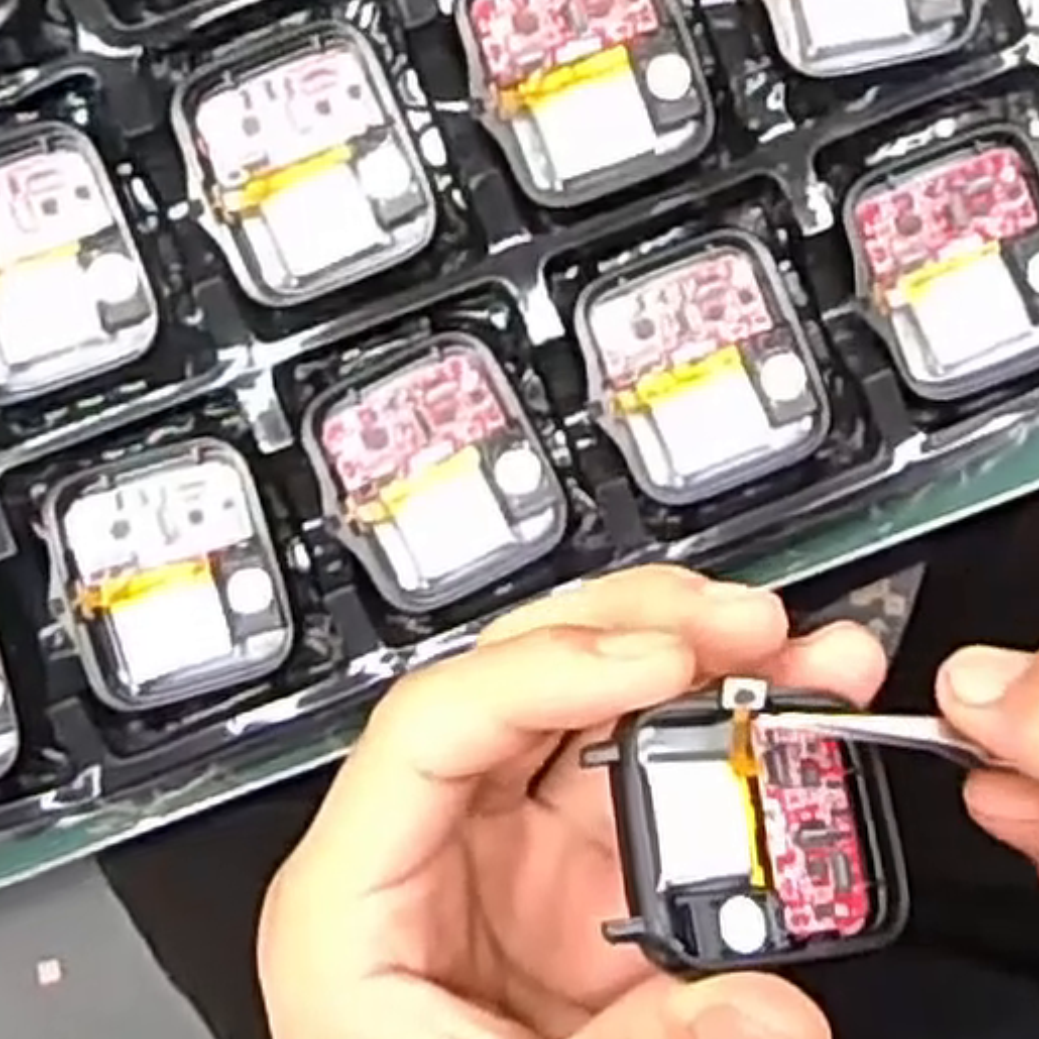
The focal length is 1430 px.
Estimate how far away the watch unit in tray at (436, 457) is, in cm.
25.0
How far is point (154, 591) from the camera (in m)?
0.243
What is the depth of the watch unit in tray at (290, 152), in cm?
24.4
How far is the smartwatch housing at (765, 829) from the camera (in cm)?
20.0
